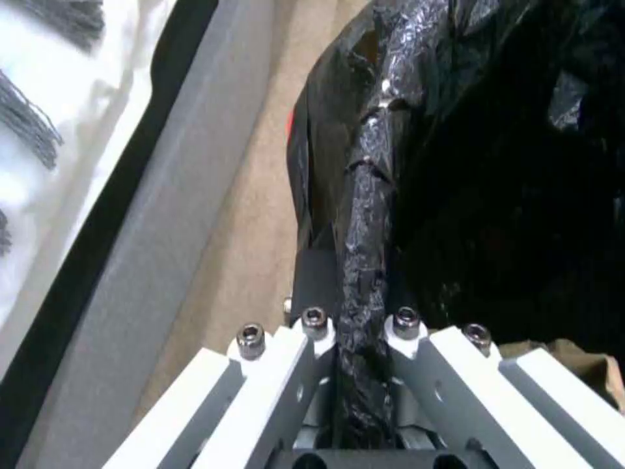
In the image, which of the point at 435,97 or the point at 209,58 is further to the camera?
the point at 209,58

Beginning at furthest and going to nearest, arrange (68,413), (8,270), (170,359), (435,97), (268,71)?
(268,71) → (170,359) → (68,413) → (8,270) → (435,97)

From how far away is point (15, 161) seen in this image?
0.22 m

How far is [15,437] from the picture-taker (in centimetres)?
28.8

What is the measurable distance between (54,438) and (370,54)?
445mm

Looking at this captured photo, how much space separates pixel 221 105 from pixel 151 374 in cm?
35.3

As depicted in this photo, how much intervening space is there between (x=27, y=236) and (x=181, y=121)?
27.0cm

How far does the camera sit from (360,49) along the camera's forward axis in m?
0.12

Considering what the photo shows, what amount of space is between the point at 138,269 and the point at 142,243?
0.03m

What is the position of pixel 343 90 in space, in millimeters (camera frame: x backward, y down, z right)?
(-128, -44, 12)

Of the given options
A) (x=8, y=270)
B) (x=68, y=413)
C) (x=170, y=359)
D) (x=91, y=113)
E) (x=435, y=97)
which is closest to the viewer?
(x=435, y=97)

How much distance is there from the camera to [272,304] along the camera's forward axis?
528 millimetres

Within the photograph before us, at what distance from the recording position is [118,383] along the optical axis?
17.10 inches

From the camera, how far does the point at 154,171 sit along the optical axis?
42.9cm

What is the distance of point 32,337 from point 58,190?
11.8 cm

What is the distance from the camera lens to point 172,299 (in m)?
0.52

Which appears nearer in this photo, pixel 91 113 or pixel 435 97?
pixel 435 97

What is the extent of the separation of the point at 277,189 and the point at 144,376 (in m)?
0.33

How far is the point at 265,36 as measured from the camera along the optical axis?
0.72 meters

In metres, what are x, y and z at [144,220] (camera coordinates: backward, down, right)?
(-0.415, -0.016, -0.223)

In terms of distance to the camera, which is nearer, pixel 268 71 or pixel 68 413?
pixel 68 413

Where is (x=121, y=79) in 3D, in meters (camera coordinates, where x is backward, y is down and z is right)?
(-0.306, -0.114, -0.187)

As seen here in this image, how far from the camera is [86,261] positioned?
0.34m
